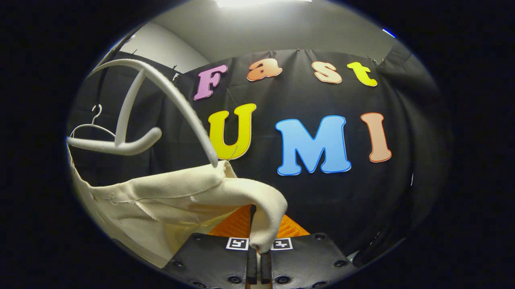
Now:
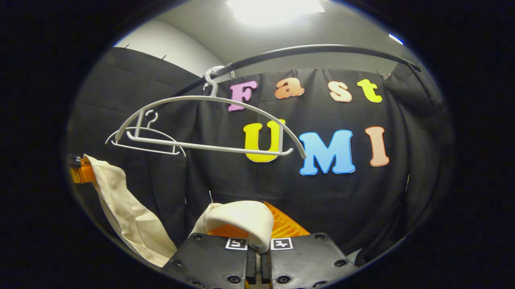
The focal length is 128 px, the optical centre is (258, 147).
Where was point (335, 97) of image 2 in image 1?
[321, 77]
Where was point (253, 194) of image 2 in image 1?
hidden
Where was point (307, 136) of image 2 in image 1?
[286, 124]
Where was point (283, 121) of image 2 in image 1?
[254, 106]
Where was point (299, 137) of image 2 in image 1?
[276, 126]
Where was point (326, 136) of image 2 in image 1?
[311, 123]
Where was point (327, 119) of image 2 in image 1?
[312, 103]
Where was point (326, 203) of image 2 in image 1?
[313, 210]
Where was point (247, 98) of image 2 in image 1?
[215, 83]
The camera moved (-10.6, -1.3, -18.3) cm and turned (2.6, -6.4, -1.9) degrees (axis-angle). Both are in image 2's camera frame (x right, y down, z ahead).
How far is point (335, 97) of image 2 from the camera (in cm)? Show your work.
In image 1: (321, 77)
Lens distortion: too large to triangulate
Depth by eye: about 74.9 cm
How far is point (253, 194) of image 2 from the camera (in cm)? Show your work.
In image 1: hidden, so can't triangulate
Depth by eye: about 77.8 cm
